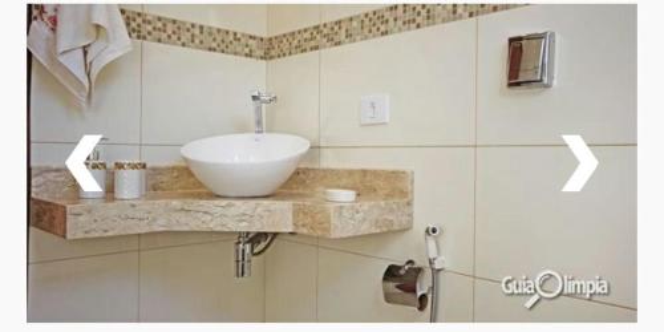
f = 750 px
Q: What size is the bidet sprayer along its longest edge, in metres? Reply in plain English.
A: I make the bidet sprayer about 0.13m.
Q: Quick one: is the sprayer hose under 0.028m wide?
A: yes
Q: What's the physical length of the soap dispenser, in metres? Reply in plain English.
A: Around 0.18m, longest side.
Q: I want to know how far the bidet sprayer is from the camera. (Unit: metres) Reply in plain English.
A: The bidet sprayer sits about 2.20m away.
